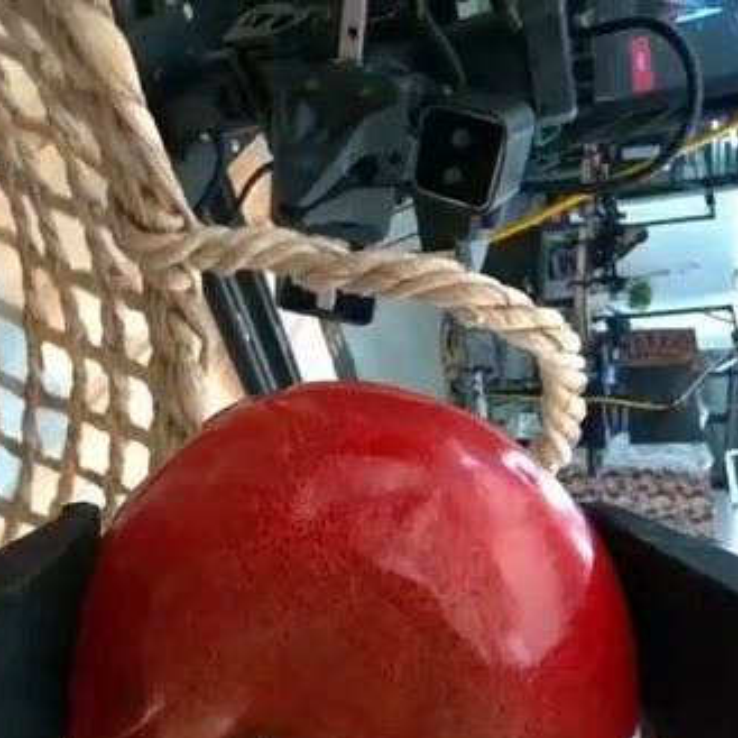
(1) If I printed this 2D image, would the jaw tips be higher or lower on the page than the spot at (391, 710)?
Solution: Higher.
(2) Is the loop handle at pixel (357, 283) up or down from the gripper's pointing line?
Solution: Up.
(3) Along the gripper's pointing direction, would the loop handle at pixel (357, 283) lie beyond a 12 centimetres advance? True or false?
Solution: False.
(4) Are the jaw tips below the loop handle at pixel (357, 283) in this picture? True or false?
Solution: True.
